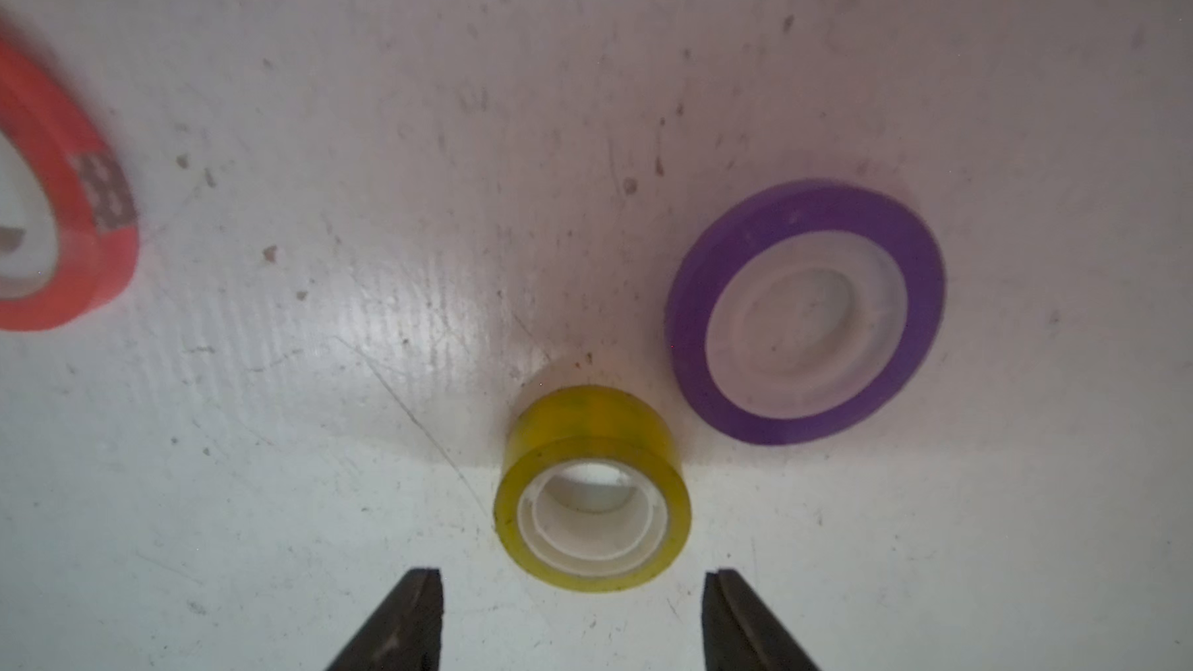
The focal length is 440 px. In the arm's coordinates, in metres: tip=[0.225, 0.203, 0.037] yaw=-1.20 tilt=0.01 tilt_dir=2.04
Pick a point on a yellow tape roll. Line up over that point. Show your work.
Yellow tape roll: at (591, 507)
Going straight down, the gripper lands at: (591, 490)
Gap right in the picture ≈ 0.000 m
Gap up in the picture ≈ -0.005 m
Picture right, in the arm's axes = (cos(yaw), sin(yaw)) = (cos(-1.20), sin(-1.20)) = (0.362, -0.932)
Picture up, in the arm's axes = (-sin(yaw), cos(yaw)) = (0.932, 0.362)
Move = gap right · picture right + gap up · picture up = 0.000 · (0.362, -0.932) + (-0.005) · (0.932, 0.362) = (-0.005, -0.002) m
Goal = tip + move = (0.225, 0.203) + (-0.005, -0.002) = (0.220, 0.201) m
Length of the move = √((-0.005)² + (-0.002)²) = 0.005 m
Already lined up (within 0.02 m)? 0.005 < 0.02, so yes
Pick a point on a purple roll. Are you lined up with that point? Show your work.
Purple roll: at (807, 296)
Going straight down, the gripper lands at: (591, 490)
Gap right in the picture ≈ 0.047 m
Gap up in the picture ≈ 0.054 m
Picture right, in the arm's axes = (cos(yaw), sin(yaw)) = (cos(-1.20), sin(-1.20)) = (0.362, -0.932)
Picture up, in the arm's axes = (-sin(yaw), cos(yaw)) = (0.932, 0.362)
Move = gap right · picture right + gap up · picture up = 0.047 · (0.362, -0.932) + 0.054 · (0.932, 0.362) = (0.067, -0.024) m
Goal = tip + move = (0.225, 0.203) + (0.067, -0.024) = (0.292, 0.179) m
Length of the move = √(0.067² + (-0.024)²) = 0.071 m
Lined up (within 0.02 m)? 0.071 ≥ 0.02, so no
